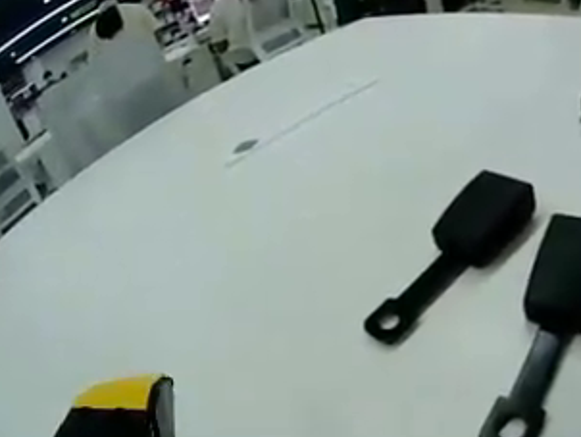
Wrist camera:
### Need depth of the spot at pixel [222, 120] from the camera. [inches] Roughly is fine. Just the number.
32

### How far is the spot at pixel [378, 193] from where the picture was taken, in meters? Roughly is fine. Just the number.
0.39

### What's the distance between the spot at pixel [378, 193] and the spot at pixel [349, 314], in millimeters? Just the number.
147

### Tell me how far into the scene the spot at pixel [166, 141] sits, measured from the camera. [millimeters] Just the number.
853

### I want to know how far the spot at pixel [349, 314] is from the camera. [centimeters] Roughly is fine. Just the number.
29

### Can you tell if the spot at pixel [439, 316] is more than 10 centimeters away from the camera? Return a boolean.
true

